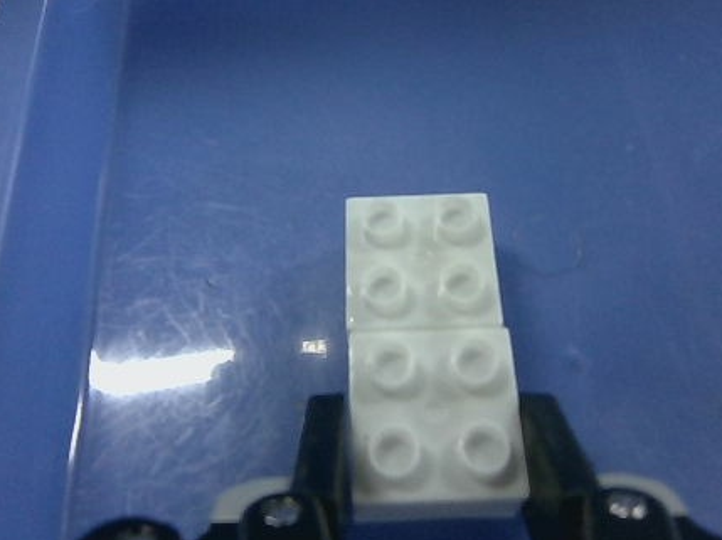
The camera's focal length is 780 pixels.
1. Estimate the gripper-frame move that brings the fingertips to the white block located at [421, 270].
left 0.2 cm; up 3.3 cm; forward 1.1 cm
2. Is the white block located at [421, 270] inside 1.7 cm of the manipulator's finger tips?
no
